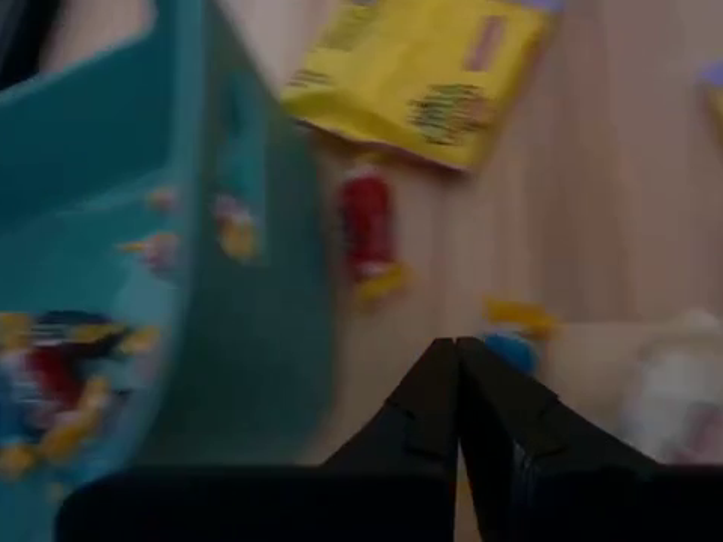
<question>depth of the surface at (273, 331)
A rough figure will do.</question>
<answer>4 inches</answer>
<question>Between the surface at (481, 124) and the surface at (592, 440), which is further from where the shot was taken?</question>
<answer>the surface at (481, 124)</answer>
<question>How far is the surface at (481, 124) located from the surface at (348, 106)? A rough figure will do.</question>
<answer>2 inches</answer>
<question>distance from camera to the surface at (348, 106)? A rough figure will do.</question>
<answer>6 inches</answer>
<question>What's the depth to the surface at (95, 234)? A rough figure will do.</question>
<answer>8 inches</answer>
<question>In this picture, how far from the camera is the surface at (383, 71)? A rough figure will do.</question>
<answer>6 inches</answer>
